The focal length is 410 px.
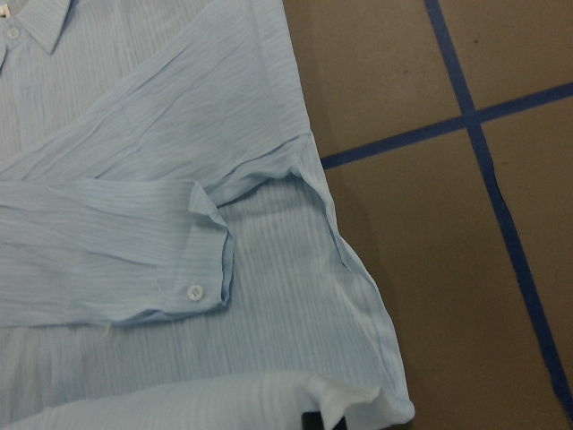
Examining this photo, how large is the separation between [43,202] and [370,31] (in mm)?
326

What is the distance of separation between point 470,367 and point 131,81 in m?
0.365

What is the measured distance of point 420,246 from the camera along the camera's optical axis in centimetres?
29.9

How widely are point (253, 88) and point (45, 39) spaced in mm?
235

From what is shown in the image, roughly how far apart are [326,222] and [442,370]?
0.131 metres

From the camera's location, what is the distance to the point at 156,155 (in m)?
0.362

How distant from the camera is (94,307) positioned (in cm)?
34.8

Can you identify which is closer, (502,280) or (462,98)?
(502,280)

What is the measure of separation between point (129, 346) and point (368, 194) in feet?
0.756

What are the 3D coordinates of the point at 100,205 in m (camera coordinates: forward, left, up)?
(0.364, 0.165, 0.007)

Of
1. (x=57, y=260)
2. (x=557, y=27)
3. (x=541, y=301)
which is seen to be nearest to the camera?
(x=541, y=301)

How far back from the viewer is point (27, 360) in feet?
1.193

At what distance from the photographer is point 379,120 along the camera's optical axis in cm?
32.1

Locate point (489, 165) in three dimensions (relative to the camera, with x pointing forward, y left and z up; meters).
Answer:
(0.296, -0.144, 0.035)

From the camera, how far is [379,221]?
309 mm

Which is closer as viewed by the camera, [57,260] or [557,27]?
[557,27]

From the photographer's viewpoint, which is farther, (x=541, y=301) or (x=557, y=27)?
(x=557, y=27)

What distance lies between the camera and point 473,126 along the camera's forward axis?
30.3 cm

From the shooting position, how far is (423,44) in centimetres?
32.1

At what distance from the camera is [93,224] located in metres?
0.363

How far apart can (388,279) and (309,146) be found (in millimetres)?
116

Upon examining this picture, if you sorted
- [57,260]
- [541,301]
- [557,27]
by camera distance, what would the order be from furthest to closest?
[57,260] > [557,27] > [541,301]

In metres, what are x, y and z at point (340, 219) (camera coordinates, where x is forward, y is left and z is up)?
(0.316, -0.041, -0.005)
